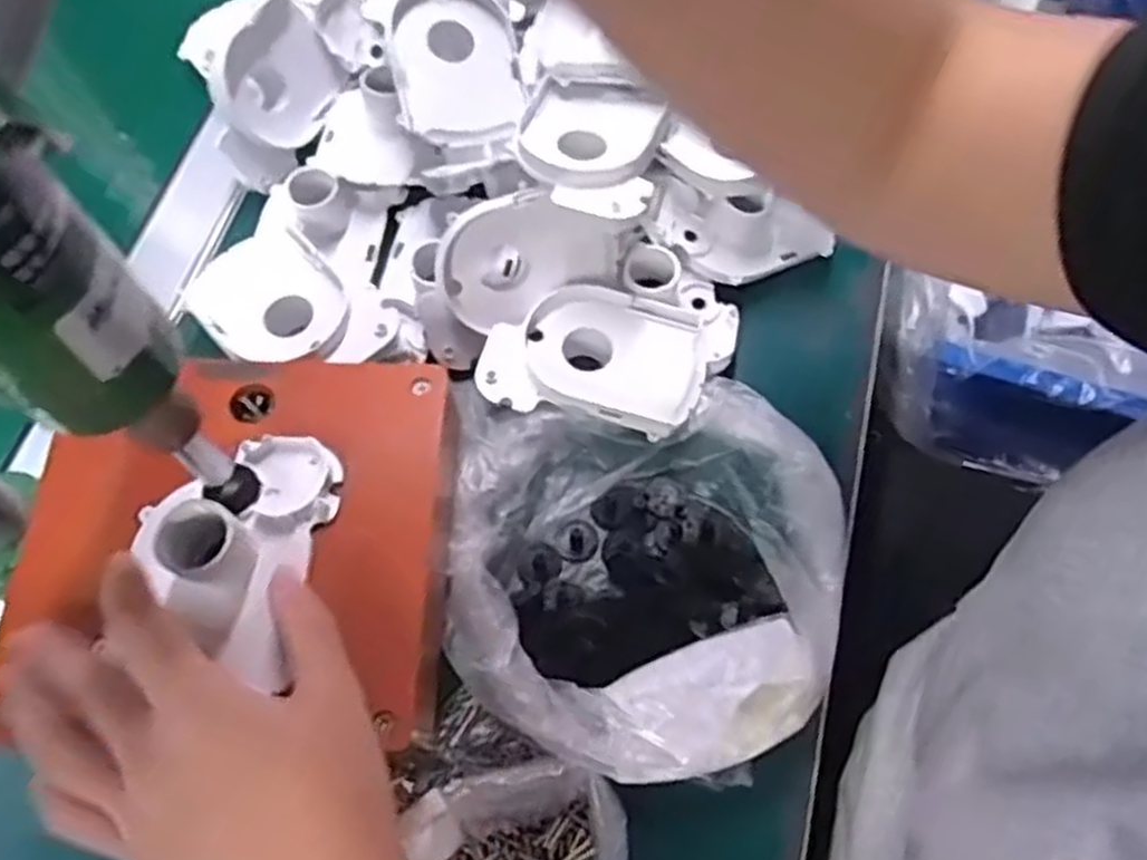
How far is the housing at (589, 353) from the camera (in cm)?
41.8
